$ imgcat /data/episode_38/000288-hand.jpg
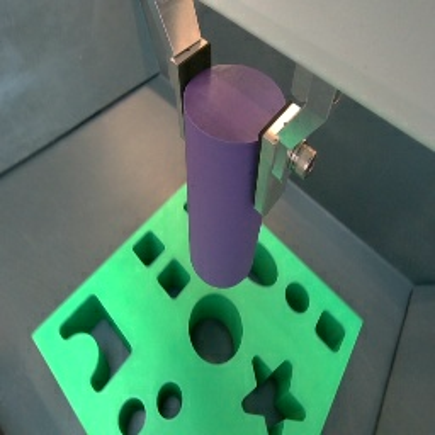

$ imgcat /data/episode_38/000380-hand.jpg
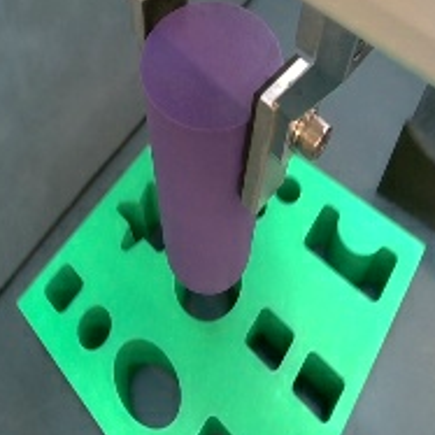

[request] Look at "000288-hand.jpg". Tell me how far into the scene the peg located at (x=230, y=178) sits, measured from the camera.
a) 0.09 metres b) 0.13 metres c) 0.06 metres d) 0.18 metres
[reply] b
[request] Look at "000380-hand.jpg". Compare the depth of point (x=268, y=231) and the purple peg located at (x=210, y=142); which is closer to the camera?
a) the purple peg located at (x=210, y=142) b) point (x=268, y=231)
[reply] a
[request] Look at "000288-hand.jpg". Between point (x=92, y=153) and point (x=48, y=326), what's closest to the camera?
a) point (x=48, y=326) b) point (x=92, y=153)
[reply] a
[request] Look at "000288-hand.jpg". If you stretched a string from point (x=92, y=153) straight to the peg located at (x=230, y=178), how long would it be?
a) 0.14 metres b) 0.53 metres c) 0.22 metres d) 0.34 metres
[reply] d
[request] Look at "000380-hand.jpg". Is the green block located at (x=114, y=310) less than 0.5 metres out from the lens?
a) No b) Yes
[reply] b
